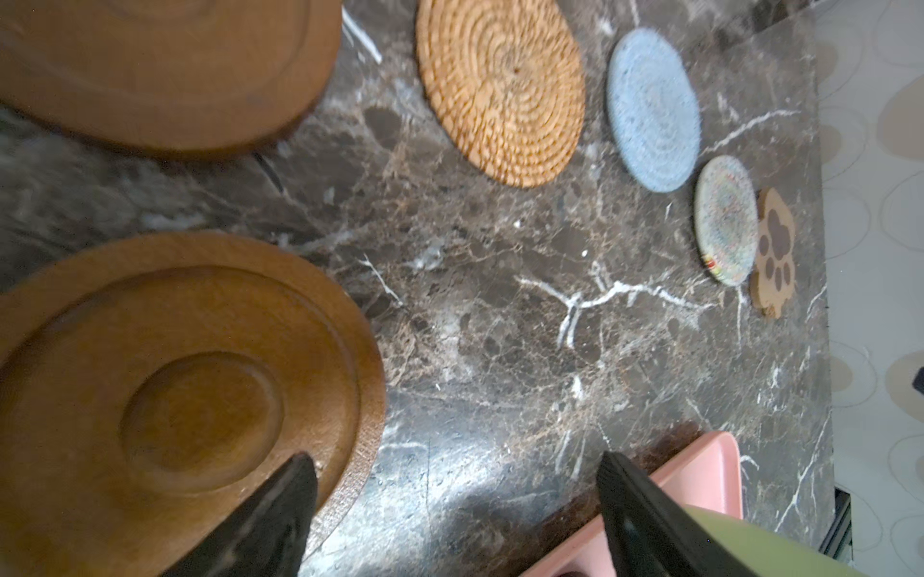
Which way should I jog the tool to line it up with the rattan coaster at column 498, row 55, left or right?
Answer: Should be right.
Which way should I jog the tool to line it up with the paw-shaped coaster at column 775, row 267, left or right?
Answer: Should be right.
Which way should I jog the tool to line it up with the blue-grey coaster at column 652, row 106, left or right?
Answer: Should be right.
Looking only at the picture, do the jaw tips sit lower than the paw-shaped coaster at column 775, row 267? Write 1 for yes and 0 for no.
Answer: 1.
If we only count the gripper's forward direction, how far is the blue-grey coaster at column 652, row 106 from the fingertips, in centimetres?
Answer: 19.2 cm ahead.
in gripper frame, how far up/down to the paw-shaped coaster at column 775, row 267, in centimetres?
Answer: It's 4.6 cm down.
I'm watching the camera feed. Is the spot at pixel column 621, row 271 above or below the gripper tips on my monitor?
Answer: In the image, the spot at pixel column 621, row 271 is above the gripper tips.
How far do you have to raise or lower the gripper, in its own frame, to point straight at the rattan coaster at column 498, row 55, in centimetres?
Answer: Go 11.3 cm up.
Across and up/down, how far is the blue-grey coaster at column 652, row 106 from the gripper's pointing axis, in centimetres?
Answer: It's 13.9 cm right and 9.3 cm up.
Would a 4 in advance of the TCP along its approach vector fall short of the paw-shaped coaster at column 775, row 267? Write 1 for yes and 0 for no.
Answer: 1
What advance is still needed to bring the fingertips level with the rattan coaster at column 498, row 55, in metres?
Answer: 0.131 m.
